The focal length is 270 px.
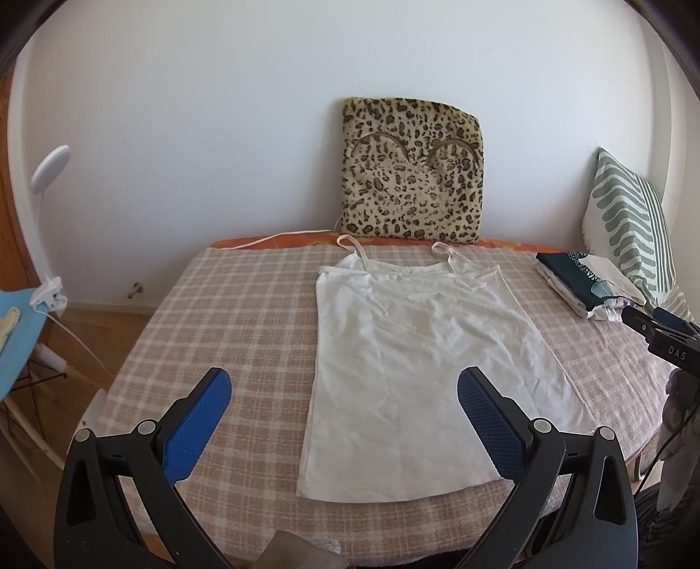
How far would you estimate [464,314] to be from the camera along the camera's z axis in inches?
15.59

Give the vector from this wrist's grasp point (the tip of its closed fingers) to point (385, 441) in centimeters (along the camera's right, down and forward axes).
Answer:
(4.1, 11.8, 11.0)

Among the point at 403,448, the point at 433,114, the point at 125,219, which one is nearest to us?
the point at 403,448

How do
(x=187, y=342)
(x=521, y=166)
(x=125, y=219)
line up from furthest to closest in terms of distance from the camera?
(x=125, y=219), (x=521, y=166), (x=187, y=342)

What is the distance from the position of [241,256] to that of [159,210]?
41.4cm

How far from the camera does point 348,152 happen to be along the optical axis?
1.895 ft

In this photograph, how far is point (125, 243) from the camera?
733 millimetres

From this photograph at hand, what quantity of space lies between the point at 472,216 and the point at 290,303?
1.624ft

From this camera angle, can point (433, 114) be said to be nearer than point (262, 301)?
No

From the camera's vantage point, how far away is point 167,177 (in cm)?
62.8

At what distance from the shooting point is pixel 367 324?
0.384 metres

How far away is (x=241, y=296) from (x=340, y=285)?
0.174 metres

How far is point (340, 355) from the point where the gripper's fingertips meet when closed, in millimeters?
214

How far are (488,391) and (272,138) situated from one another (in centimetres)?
70.5

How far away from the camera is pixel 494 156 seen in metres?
0.605

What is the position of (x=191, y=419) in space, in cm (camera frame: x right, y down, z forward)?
(-5.0, 4.2, 7.0)

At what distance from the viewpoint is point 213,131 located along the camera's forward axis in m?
0.572

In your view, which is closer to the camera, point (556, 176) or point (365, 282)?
point (365, 282)

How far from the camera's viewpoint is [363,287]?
45.4 cm

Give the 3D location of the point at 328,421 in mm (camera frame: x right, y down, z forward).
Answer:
(-17, 137, 260)

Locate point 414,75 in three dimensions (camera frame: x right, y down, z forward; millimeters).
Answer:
(174, -539, 497)

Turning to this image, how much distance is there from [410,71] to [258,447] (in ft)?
2.602

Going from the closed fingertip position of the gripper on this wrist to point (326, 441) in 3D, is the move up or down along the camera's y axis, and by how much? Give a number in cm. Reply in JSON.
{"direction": "down", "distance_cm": 11.6}

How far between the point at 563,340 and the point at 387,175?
51.8cm

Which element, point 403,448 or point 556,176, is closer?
point 403,448

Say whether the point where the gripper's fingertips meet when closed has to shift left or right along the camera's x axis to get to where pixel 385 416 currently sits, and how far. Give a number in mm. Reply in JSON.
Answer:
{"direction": "right", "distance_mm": 44}

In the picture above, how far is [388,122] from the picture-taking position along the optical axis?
0.543 m
